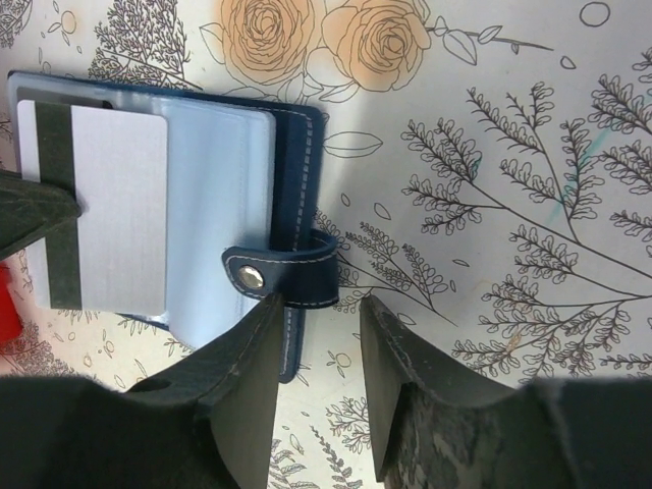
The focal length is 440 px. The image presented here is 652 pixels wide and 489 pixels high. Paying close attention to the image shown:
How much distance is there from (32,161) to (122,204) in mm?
37

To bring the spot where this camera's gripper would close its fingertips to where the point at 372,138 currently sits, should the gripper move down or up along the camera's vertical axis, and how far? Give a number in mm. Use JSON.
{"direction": "up", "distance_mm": 54}

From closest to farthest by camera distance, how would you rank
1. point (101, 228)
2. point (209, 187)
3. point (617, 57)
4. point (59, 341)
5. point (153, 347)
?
point (617, 57) < point (209, 187) < point (101, 228) < point (153, 347) < point (59, 341)

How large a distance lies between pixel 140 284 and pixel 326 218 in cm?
8.9

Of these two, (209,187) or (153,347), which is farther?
(153,347)

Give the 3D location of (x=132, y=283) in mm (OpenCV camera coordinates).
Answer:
(-82, 17, 185)

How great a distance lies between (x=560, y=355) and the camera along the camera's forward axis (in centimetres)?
12.9

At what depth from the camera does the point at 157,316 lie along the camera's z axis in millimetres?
190

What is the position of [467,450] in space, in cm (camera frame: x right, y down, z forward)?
(1.6, 2.3, 4.9)

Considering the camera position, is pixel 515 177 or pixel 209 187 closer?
pixel 515 177

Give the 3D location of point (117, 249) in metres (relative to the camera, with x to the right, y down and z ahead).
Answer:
(-0.086, 0.002, 0.180)

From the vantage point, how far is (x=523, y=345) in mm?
133

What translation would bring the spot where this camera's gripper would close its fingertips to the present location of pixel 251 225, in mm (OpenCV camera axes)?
(-24, -26, 2)

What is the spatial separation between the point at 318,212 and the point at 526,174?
0.218ft

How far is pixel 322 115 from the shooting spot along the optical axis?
144mm

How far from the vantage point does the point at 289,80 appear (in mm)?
147

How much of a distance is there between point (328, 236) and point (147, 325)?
4.28 inches

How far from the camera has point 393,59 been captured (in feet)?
0.429

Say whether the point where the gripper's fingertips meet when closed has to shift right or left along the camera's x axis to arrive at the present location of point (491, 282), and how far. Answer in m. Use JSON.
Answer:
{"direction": "right", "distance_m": 0.051}

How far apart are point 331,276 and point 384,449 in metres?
0.064

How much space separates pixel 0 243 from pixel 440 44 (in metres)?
0.172

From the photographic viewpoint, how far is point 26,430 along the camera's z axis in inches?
1.21

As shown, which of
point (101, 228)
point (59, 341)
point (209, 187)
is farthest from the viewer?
point (59, 341)

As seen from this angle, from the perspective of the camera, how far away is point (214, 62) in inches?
6.22

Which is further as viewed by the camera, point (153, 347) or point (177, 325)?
point (153, 347)

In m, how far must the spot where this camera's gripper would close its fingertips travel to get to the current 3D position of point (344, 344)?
0.022

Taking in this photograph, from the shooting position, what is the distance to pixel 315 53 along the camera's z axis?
5.55 inches
